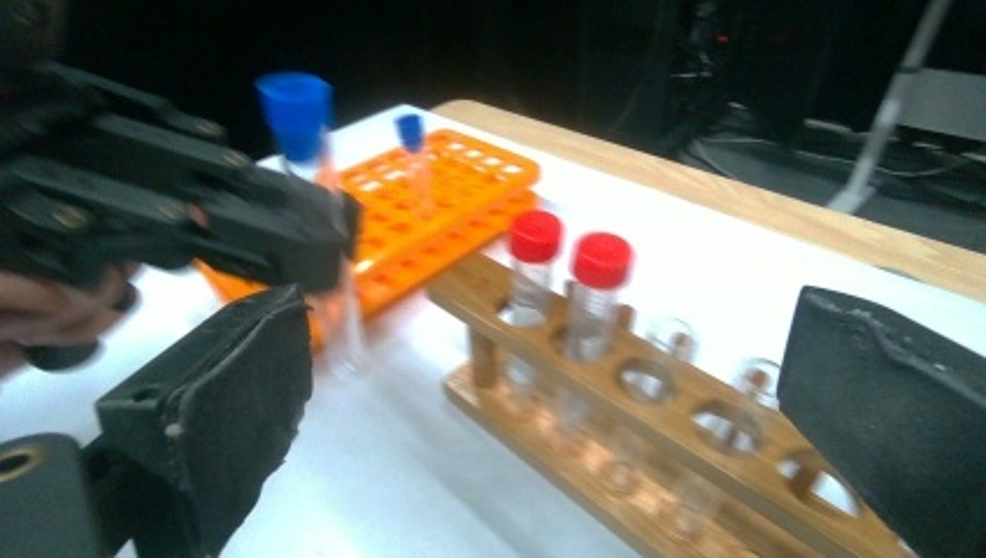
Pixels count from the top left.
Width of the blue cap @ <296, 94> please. About 0.016 meters
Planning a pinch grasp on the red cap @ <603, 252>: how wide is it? About 0.018 meters
